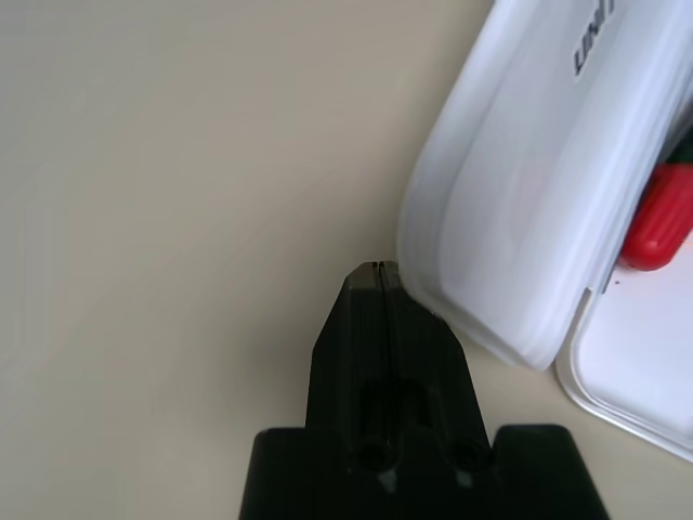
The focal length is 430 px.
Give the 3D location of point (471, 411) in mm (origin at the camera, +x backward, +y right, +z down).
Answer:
(-70, 20, 24)

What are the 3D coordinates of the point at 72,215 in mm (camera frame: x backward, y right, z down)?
(-192, -125, -22)

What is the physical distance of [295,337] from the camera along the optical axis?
0.522 ft

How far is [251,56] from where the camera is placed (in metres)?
0.194

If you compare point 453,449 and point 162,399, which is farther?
point 162,399

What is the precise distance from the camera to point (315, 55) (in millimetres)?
188

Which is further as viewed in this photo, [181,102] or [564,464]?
[181,102]

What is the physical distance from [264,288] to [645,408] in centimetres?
13.3

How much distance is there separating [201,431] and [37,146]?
16.2 centimetres

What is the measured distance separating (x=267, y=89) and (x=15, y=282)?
0.142 meters

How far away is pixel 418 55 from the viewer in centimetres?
17.7

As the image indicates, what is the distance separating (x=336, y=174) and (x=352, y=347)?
105 mm

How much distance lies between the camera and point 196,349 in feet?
0.541

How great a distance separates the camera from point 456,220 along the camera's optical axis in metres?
0.081

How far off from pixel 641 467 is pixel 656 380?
26 millimetres

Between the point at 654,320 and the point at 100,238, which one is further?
the point at 100,238

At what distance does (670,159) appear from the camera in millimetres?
139

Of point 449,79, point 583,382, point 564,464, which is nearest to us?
point 564,464

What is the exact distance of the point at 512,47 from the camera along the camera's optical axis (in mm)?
80

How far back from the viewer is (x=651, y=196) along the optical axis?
0.440 ft

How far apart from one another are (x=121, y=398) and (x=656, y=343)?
0.623ft

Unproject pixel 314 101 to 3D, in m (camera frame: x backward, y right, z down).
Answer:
(-0.182, -0.014, -0.069)

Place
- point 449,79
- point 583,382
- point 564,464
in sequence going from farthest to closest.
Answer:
point 449,79, point 583,382, point 564,464
